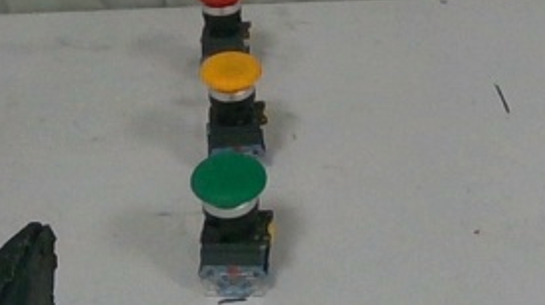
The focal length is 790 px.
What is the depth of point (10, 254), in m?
0.089
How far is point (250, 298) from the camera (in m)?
0.426
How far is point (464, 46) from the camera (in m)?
0.651
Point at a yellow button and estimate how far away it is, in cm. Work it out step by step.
Pixel: (230, 74)
Opposite edges: (201, 73), (260, 73)
Apparent span = 260 − 201 = 59 px
Actual span ≈ 3.6 cm
Distance = focal length × actual span / apparent span = 790 × 3.6 / 59 = 48.2 cm
